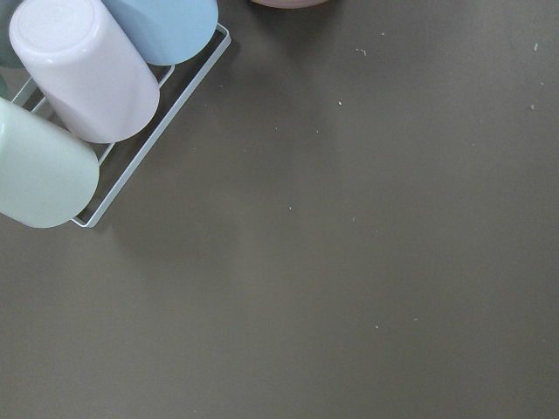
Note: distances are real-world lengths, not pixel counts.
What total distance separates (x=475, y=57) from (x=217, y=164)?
0.269 meters

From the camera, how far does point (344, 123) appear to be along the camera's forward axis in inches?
15.22

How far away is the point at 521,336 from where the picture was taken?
36.8 centimetres

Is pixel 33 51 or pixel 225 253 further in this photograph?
pixel 225 253

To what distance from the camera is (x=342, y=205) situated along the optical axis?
1.249 ft

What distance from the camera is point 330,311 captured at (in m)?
0.373

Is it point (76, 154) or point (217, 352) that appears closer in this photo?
point (76, 154)

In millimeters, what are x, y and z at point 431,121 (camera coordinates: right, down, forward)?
(143, -86, 385)

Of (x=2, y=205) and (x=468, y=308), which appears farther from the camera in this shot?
(x=468, y=308)

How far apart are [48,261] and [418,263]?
0.346 metres

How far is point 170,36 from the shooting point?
28.4 centimetres

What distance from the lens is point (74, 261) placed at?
0.381 metres

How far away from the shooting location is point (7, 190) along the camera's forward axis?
24.8 cm

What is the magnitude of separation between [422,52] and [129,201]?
12.35 inches

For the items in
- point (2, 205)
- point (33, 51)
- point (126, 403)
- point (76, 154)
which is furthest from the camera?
point (126, 403)

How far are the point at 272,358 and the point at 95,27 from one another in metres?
0.294

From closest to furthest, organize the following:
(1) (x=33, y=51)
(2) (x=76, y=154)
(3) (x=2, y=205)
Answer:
(1) (x=33, y=51)
(3) (x=2, y=205)
(2) (x=76, y=154)

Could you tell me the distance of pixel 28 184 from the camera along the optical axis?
255 mm

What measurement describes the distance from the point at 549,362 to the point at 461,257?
0.122m

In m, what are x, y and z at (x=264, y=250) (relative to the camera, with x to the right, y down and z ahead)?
(-0.015, 0.036, 0.378)

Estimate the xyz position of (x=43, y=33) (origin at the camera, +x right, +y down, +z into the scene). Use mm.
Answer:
(-135, -102, 231)

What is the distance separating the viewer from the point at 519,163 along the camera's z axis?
381 mm

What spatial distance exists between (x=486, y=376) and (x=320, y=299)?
0.539 ft
